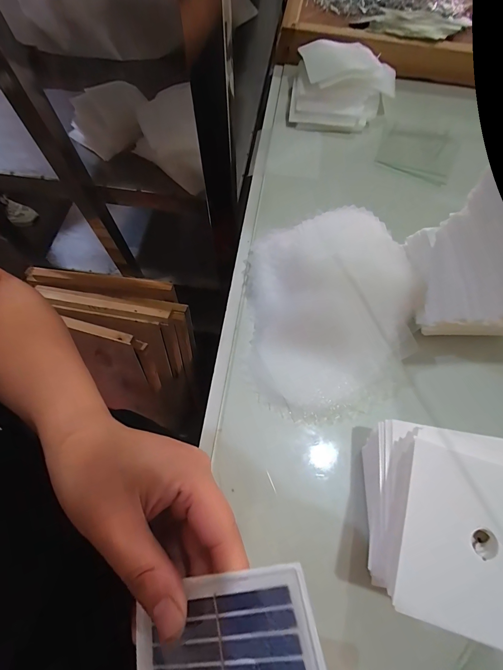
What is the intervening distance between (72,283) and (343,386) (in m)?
0.61

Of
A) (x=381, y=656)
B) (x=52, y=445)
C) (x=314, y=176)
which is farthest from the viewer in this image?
(x=314, y=176)

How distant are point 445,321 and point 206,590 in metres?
0.26

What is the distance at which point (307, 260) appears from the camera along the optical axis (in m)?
0.28

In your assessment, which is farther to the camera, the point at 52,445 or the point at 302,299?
the point at 302,299

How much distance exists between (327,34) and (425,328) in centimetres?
43.8

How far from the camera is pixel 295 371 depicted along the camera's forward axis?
0.29m

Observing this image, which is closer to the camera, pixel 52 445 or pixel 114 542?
pixel 114 542

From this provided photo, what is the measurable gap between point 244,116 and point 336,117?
19.9 centimetres

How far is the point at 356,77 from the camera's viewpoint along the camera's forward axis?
1.278ft

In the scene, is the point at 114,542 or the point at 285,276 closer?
the point at 114,542

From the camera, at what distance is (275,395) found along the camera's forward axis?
287 millimetres

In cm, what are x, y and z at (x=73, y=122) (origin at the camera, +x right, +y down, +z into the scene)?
(-28.5, -34.1, 49.1)

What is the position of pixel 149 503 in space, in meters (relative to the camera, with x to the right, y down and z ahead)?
(-0.054, 0.089, 0.162)

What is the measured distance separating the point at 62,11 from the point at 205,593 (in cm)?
78.2

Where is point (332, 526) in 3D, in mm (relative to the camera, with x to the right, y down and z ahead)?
(65, 153, 245)

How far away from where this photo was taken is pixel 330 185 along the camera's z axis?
39.4 cm

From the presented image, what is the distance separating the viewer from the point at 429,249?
28.6 centimetres

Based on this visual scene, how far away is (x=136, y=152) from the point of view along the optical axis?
0.47 m

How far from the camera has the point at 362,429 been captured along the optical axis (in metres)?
0.28

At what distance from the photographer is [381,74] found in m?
0.40

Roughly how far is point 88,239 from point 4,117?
0.903ft

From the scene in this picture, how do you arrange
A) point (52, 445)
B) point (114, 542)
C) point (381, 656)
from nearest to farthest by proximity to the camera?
point (114, 542) → point (52, 445) → point (381, 656)
